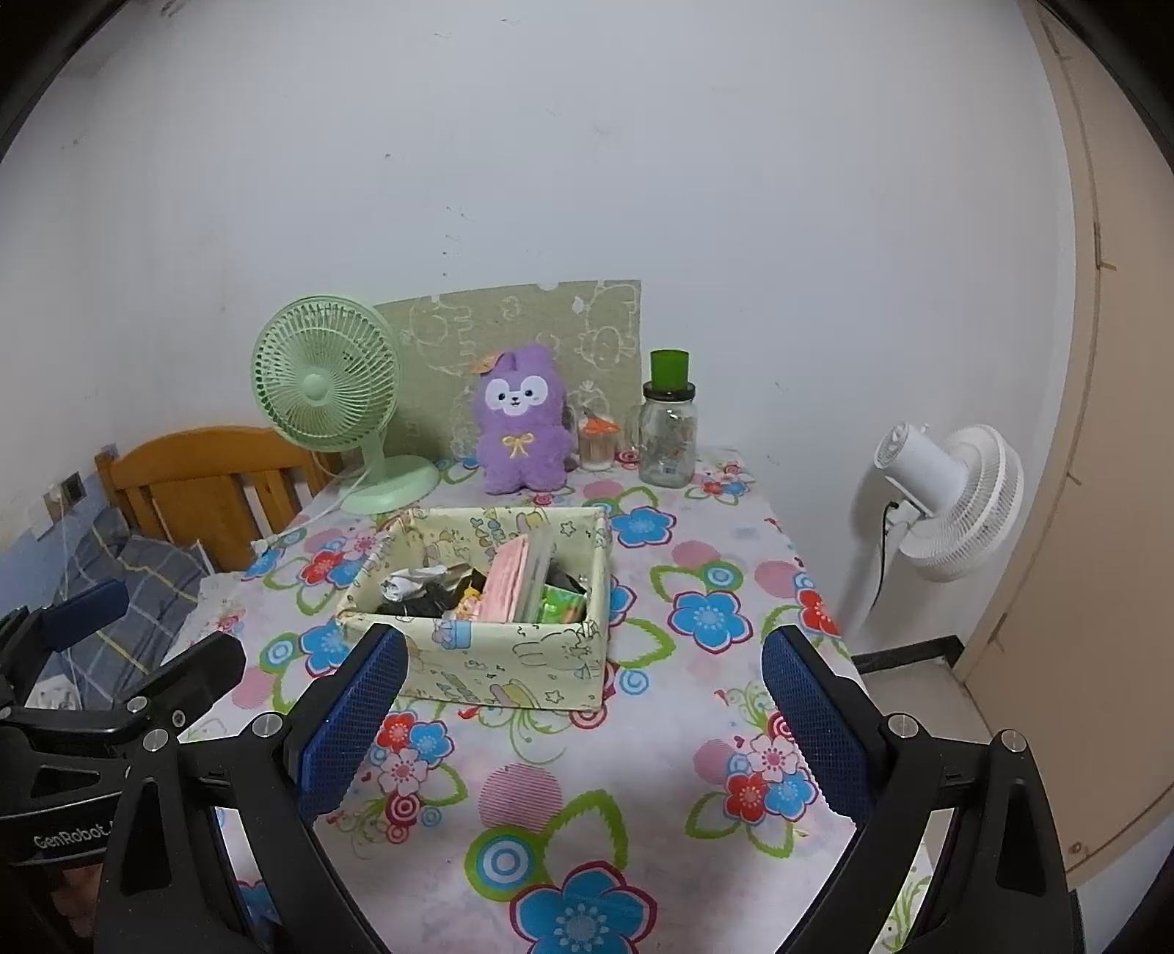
### If my eyes are on the white fan and I'm where the camera is, should I glance left or right to spot the purple plush rabbit?
left

### If tape were laid horizontally from the left edge of the picture, which would it reach only using more tape, the white fan or the purple plush rabbit?
the white fan

